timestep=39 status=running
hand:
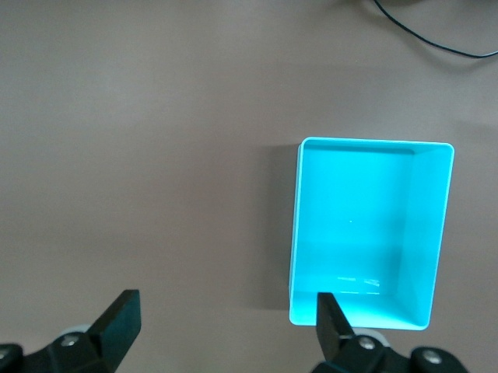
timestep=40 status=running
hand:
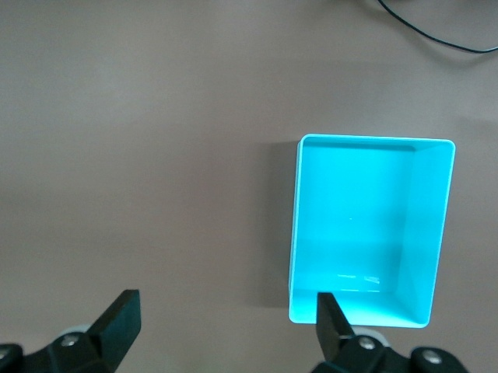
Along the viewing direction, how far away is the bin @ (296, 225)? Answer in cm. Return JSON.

{"value_cm": 49.8}

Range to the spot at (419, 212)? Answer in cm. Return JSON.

{"value_cm": 55.0}

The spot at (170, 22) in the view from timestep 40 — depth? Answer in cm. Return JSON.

{"value_cm": 53.5}

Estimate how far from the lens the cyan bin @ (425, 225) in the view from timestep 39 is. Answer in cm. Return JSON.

{"value_cm": 53.2}

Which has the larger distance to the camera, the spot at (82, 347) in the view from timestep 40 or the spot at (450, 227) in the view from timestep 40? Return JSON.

{"value": "spot at (450, 227) in the view from timestep 40"}

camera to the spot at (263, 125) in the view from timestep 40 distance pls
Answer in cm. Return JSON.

{"value_cm": 56.3}

